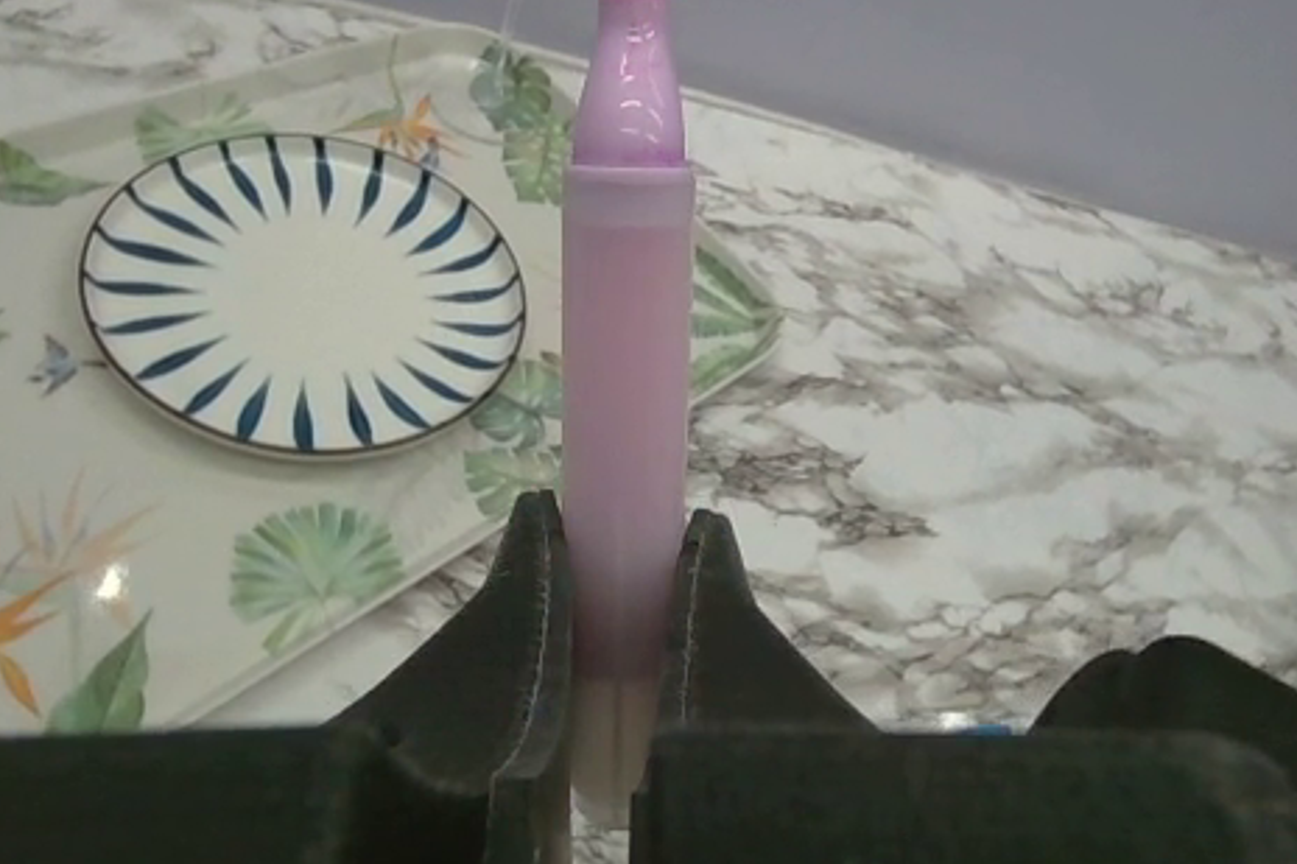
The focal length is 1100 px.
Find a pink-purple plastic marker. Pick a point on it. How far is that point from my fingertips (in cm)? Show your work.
Where the fingertips would meet: at (648, 540), depth ≈ 14.9 cm
Pink-purple plastic marker: at (627, 180), depth ≈ 11.5 cm
Forward = object depth − fingertip depth = 11.5 − 14.9 = -3.4 cm
Right of the fingertips ≈ -0.1 cm
Down from the fingertips ≈ -4.2 cm
Total distance = √(forward² + right² + down²) = √((-3.4)² + (-0.1)² + (-4.2)²) = 5.4 cm
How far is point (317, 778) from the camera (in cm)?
4.0
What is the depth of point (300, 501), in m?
0.47
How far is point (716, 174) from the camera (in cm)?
71.7
